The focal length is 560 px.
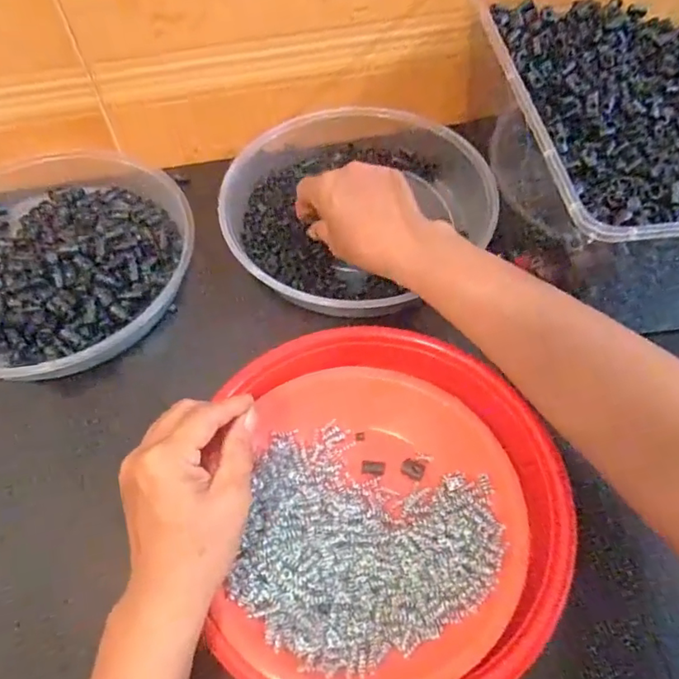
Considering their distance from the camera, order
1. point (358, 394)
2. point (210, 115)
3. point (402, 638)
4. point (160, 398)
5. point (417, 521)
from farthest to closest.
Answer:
point (210, 115)
point (160, 398)
point (358, 394)
point (417, 521)
point (402, 638)

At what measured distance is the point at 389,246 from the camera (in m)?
0.378

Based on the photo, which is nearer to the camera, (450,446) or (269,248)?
(450,446)

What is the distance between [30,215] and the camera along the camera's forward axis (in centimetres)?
50.6

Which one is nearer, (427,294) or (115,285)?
(427,294)

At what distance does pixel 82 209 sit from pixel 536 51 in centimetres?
41.2

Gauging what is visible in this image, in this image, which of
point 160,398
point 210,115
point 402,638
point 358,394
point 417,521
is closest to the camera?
point 402,638

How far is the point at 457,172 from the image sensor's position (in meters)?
0.504

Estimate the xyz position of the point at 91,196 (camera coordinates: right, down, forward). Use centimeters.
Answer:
(-23.2, -13.3, 51.7)

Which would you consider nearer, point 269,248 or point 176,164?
point 269,248

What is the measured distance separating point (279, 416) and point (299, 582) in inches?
4.30

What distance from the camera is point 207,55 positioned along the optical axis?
48.8 centimetres

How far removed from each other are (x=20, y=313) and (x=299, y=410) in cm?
23.2

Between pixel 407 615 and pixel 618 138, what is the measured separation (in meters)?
0.394

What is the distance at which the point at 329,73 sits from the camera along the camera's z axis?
0.515m

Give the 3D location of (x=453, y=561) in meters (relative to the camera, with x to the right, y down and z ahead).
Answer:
(0.067, 0.131, 0.325)

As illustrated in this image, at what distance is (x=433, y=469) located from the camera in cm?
36.6

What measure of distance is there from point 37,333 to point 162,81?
24.6cm

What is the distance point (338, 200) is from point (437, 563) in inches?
9.72

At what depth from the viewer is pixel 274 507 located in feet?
1.125

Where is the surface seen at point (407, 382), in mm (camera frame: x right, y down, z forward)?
(48, 30, 386)

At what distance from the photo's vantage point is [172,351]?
44.3 cm

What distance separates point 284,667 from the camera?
29.0 centimetres
